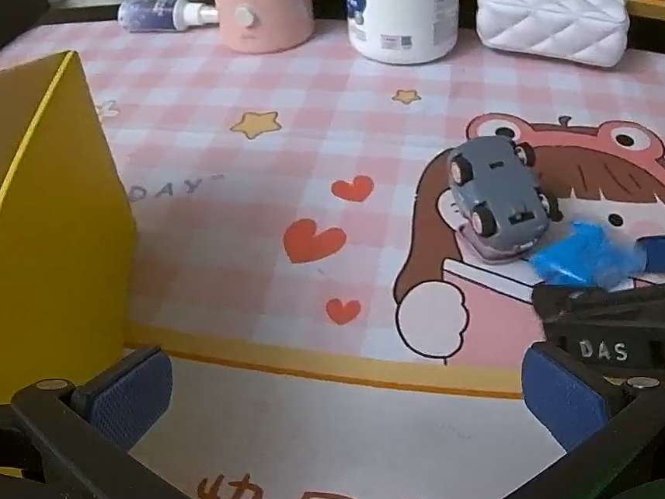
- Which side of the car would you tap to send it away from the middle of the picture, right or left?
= left
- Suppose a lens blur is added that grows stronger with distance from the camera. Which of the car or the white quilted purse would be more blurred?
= the white quilted purse
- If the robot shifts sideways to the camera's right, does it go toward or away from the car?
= toward
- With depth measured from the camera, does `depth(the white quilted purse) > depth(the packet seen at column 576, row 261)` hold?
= yes
